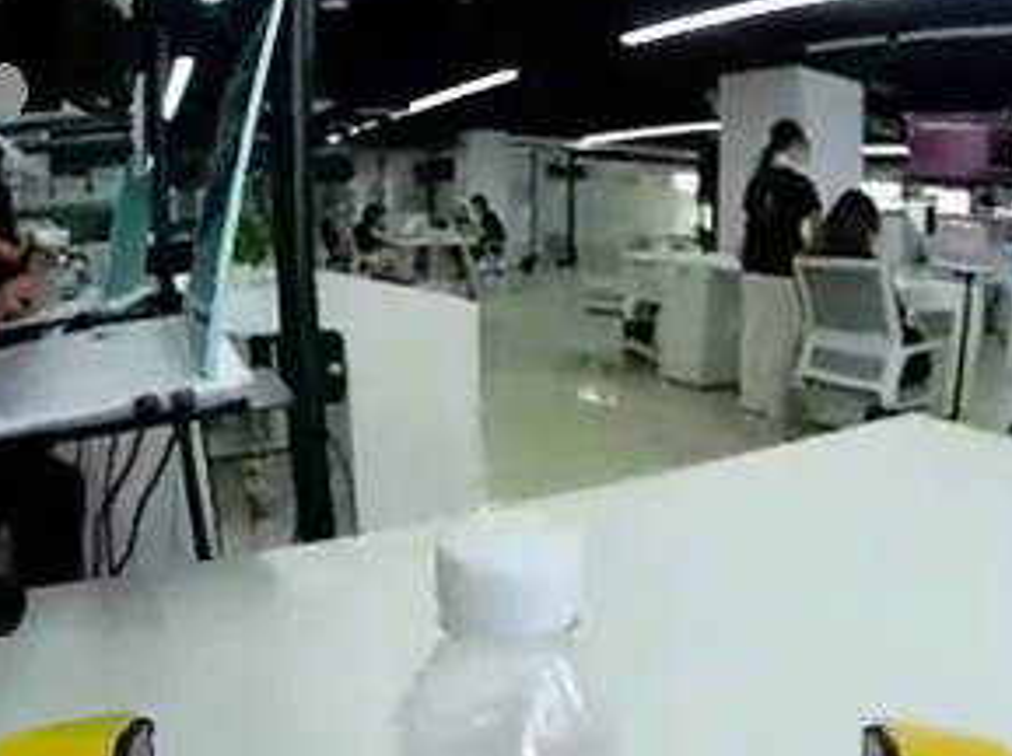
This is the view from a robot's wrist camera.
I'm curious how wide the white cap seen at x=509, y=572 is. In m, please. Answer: roughly 0.031 m
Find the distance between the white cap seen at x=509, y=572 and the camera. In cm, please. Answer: roughly 15.3 cm
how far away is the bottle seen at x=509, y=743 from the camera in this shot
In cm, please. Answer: roughly 15.5 cm
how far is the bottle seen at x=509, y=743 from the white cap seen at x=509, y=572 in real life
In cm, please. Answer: roughly 4.2 cm
